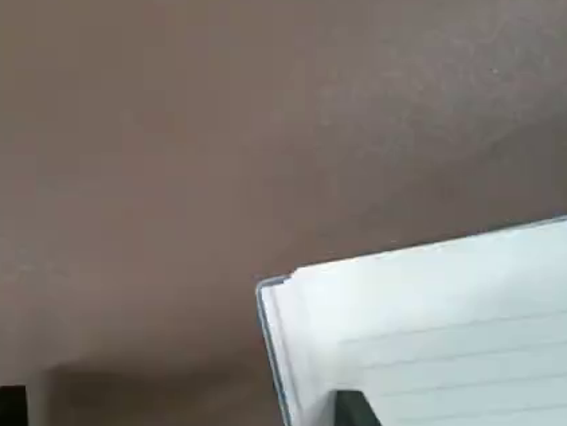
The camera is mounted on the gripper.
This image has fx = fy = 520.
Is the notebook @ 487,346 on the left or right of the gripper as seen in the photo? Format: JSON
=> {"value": "right"}
